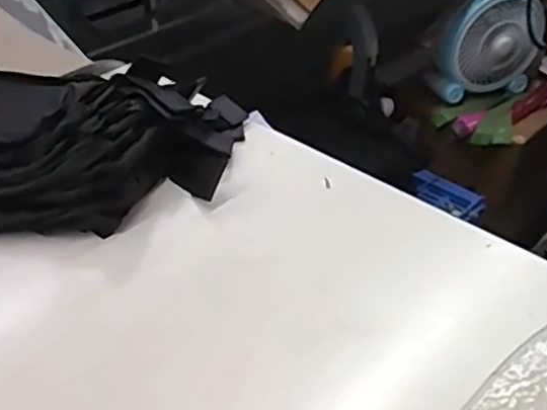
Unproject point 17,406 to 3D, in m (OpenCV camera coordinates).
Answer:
(-0.188, 0.149, 0.433)

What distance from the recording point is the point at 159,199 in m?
0.518

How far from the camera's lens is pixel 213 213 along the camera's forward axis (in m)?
0.518

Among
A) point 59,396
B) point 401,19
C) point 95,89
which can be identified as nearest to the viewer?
point 59,396

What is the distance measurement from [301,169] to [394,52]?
4.811ft

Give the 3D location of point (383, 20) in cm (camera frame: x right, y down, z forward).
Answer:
(28.1, -48.7, 178.9)

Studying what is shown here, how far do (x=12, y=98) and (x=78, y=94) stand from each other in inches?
2.27

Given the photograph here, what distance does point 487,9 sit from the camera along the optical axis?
144.4 centimetres

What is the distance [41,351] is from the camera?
44.1 cm

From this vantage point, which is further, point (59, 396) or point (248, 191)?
point (248, 191)

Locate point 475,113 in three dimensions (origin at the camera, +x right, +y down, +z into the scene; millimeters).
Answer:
(428, -194, 1479)

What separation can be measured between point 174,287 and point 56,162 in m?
0.133

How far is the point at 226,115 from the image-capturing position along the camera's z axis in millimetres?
606

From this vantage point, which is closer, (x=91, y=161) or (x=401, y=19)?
(x=91, y=161)

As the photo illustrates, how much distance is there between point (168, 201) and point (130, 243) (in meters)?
0.056

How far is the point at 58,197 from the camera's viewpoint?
1.515ft

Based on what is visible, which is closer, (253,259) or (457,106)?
(253,259)

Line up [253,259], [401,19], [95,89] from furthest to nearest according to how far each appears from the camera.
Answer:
[401,19] → [95,89] → [253,259]

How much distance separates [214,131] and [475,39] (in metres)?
1.052

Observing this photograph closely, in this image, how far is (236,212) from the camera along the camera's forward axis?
0.521 m

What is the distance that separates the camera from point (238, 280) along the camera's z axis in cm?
48.5

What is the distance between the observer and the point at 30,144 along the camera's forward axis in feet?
1.547

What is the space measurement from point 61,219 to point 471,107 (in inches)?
48.80
